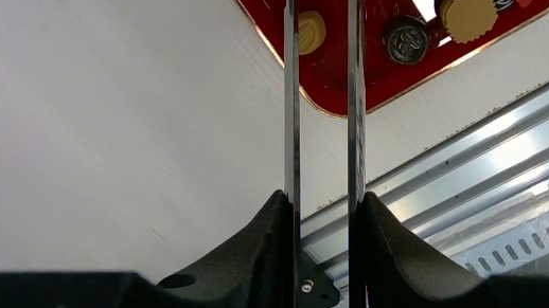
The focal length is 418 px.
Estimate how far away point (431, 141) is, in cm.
28.6
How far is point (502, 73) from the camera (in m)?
0.259
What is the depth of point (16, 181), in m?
0.330
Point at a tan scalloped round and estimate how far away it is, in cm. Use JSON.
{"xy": [467, 13], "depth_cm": 22.4}
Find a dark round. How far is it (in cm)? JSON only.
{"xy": [404, 40], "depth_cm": 23.8}
